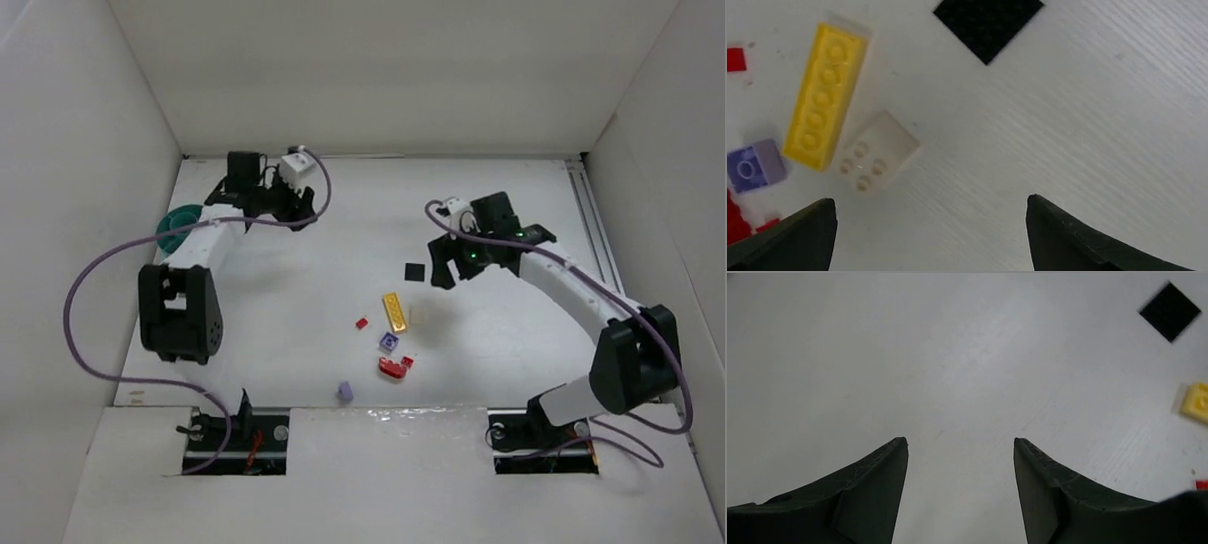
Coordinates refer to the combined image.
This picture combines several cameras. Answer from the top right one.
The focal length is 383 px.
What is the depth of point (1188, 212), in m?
0.232
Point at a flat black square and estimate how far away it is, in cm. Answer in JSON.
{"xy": [988, 6], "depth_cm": 22.7}
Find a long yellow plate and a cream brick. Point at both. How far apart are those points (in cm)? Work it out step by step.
Long yellow plate: at (826, 94), depth ~ 25.3 cm
Cream brick: at (877, 152), depth ~ 24.8 cm
Gap in the image plane ~ 5.2 cm
Depth gap = 25.3 - 24.8 = 0.5 cm
Distance = sqrt(gap in the image plane**2 + depth gap**2) = sqrt(5.2**2 + 0.5**2) = 5.2 cm
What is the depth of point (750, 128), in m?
0.283
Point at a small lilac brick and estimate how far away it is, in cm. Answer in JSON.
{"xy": [753, 165], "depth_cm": 26.6}
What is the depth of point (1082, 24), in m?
0.219
